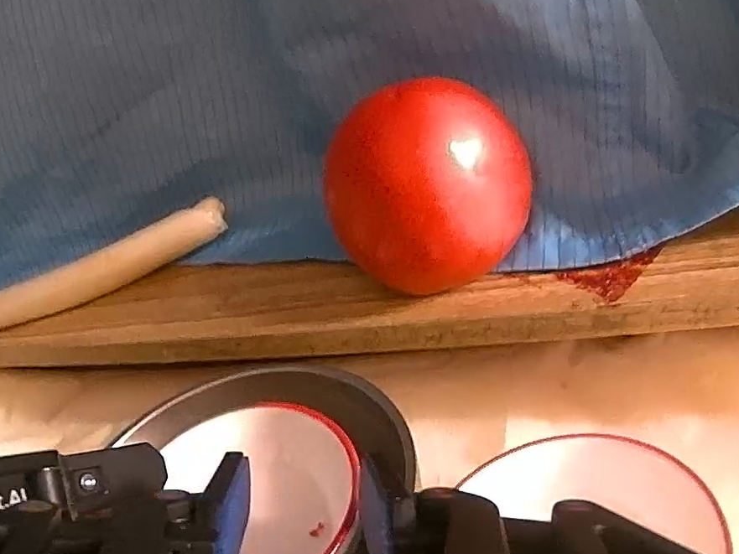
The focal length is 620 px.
A gripper closing on the red tomato near 428,175 needs an opening of about 7.0 centimeters.
